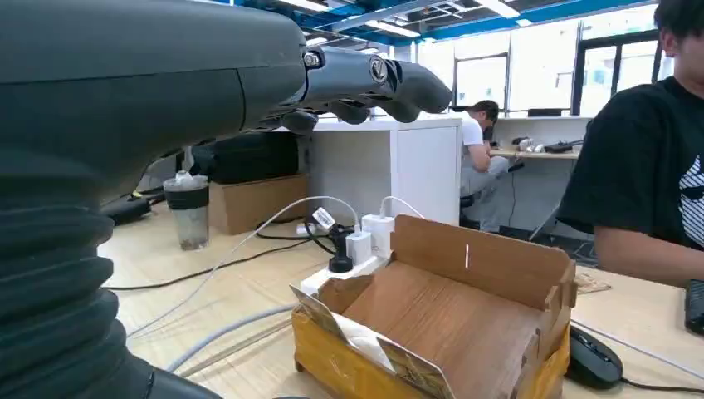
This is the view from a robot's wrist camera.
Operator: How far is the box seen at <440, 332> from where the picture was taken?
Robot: 32.7 centimeters
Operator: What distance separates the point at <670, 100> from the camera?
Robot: 61.3 centimeters
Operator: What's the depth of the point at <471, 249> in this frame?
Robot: 35.5 centimeters
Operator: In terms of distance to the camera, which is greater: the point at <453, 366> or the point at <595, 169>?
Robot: The point at <595, 169>
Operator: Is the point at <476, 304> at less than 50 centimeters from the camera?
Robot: Yes
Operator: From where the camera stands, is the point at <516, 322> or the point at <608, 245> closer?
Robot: The point at <516, 322>
